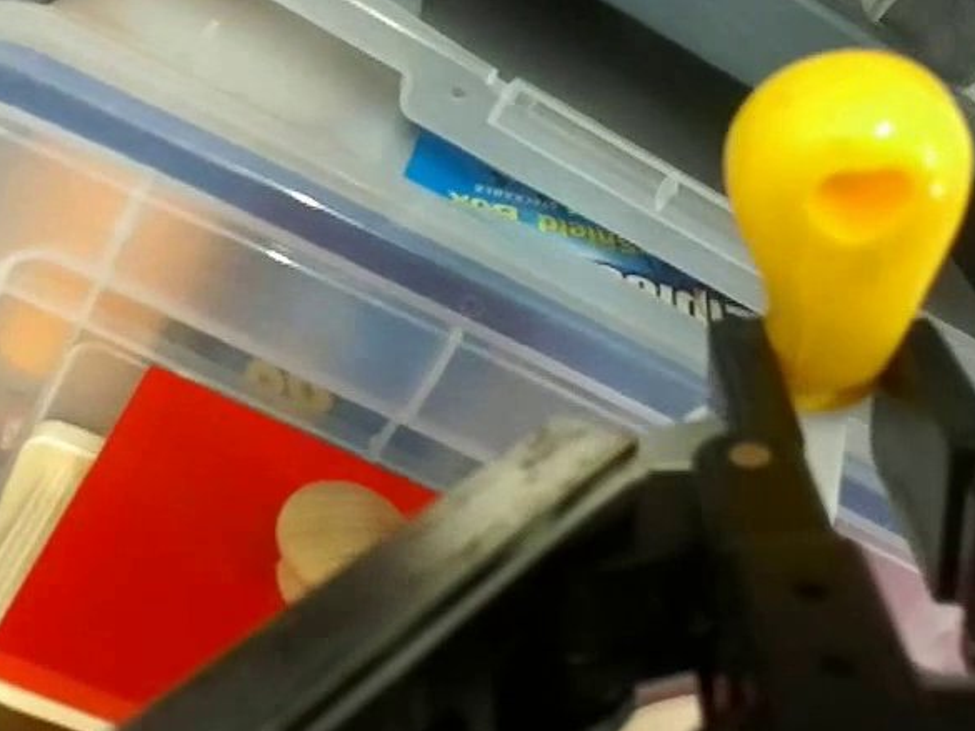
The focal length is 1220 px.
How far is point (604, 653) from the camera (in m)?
0.123
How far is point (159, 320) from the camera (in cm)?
30.9
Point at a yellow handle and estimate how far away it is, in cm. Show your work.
Pixel: (847, 142)
Edges: (752, 253), (968, 192)
Size in pixels = √((968 − 752)² + (253 − 192)²) = 224 px
True size ≈ 2.7 cm
Distance from the camera = focal length × true size ÷ size in pixels = 1220 × 2.7 ÷ 224 = 14.7 cm
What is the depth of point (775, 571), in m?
0.098
